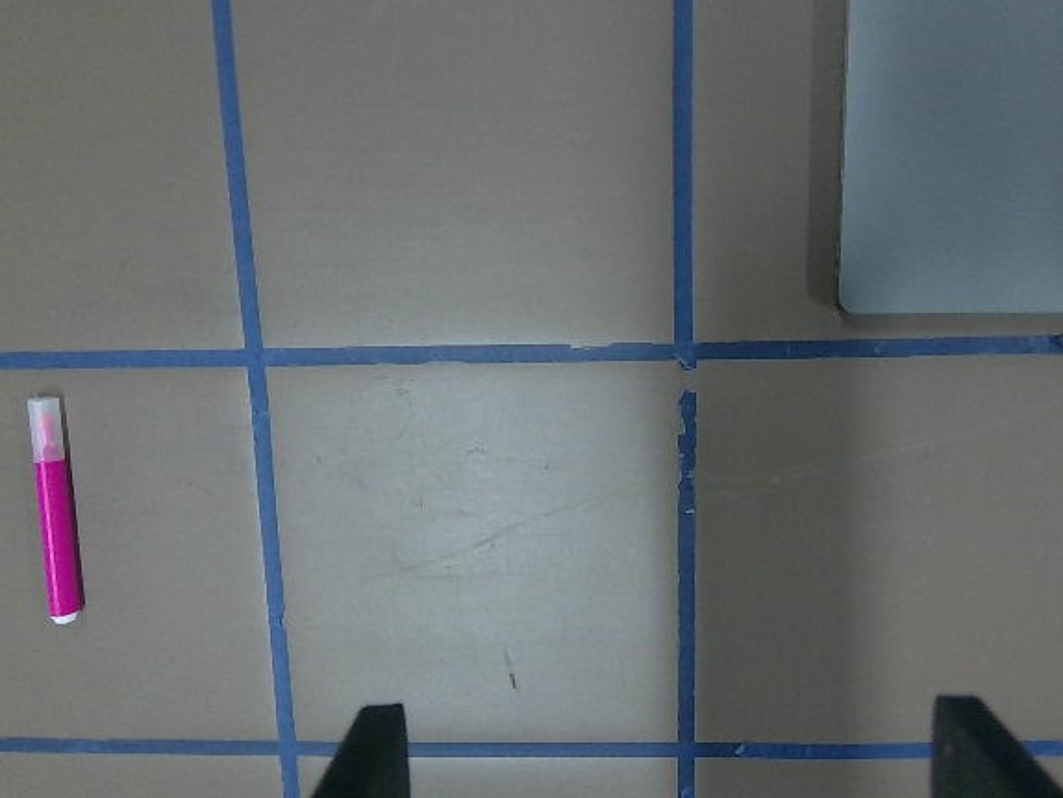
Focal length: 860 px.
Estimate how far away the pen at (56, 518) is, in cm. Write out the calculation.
Actual size: about 13.1 cm
Edge pixels: (45, 399), (67, 622)
Apparent size = sqrt((67 - 45)^2 + (622 - 399)^2) = 224 px
Distance = focal length * actual size / apparent size = 860 * 13.1 / 224 = 50.3 cm
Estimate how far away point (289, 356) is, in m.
0.474
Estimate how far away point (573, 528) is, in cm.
48.7
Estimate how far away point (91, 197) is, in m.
0.461
